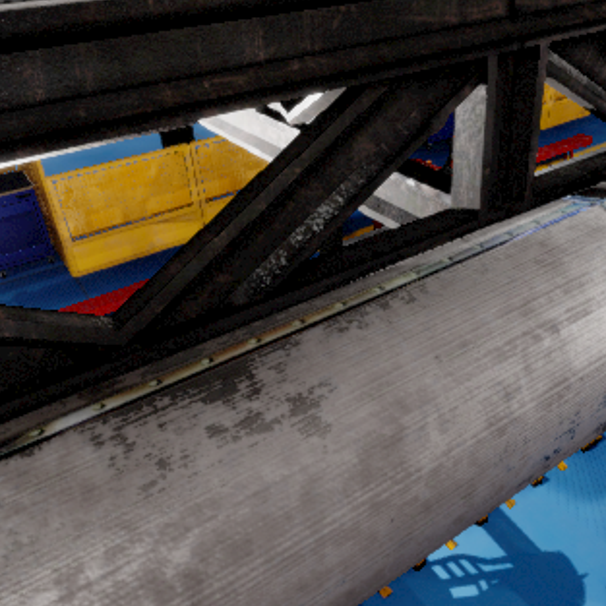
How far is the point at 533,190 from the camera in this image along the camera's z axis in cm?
166

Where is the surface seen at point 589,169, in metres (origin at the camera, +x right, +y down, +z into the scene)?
(0.85, -0.40, 1.75)

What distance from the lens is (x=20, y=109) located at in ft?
3.11

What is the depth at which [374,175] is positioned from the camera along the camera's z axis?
133cm

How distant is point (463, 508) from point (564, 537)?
4472 mm

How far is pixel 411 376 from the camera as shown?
3.07 feet

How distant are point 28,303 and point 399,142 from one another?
8184 millimetres

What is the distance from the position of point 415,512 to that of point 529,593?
421 cm

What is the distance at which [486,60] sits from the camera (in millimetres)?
1331

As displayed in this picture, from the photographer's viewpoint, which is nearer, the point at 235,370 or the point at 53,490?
the point at 53,490

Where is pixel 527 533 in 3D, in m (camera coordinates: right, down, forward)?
(1.79, 1.80, 4.85)

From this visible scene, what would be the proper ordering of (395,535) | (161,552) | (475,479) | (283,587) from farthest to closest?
(475,479)
(395,535)
(283,587)
(161,552)

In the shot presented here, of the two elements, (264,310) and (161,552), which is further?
(264,310)

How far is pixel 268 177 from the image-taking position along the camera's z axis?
48.1 inches

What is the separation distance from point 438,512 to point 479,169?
2.84ft

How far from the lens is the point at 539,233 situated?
1179 mm

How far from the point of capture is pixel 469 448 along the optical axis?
941mm

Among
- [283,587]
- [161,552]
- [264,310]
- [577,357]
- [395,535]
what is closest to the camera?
[161,552]

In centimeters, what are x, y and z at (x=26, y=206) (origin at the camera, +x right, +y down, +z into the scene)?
(-382, -138, 888)

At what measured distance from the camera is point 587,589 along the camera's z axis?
174 inches

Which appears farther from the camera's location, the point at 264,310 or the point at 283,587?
the point at 264,310

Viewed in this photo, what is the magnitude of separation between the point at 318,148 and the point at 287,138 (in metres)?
1.30

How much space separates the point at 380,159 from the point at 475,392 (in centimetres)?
59
